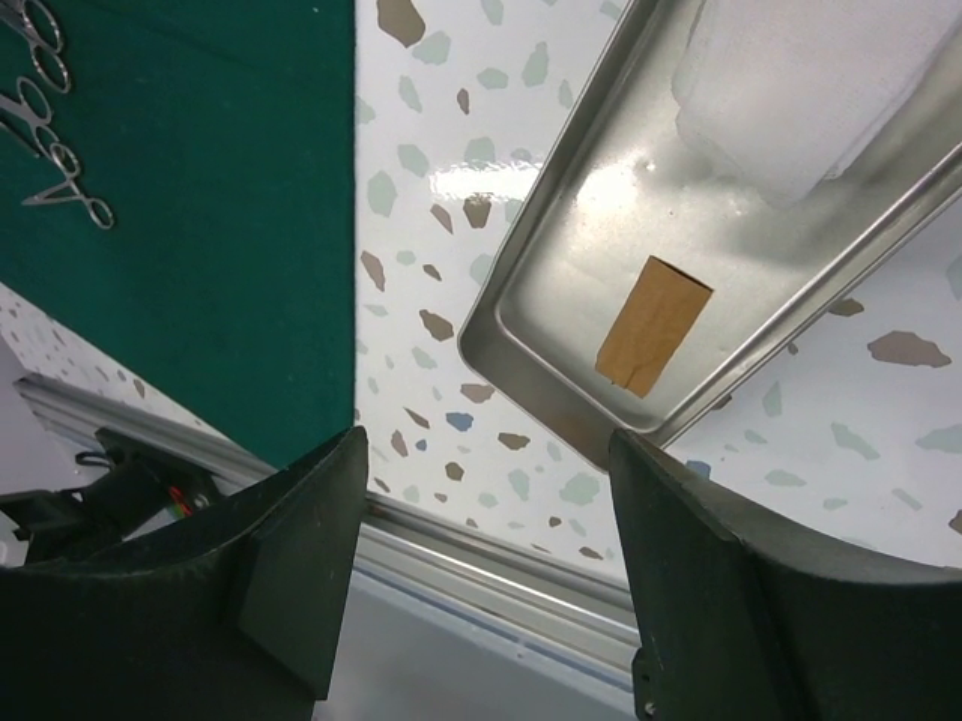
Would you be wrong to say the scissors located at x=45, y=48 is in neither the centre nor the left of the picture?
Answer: yes
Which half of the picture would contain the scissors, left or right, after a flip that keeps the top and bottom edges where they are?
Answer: right
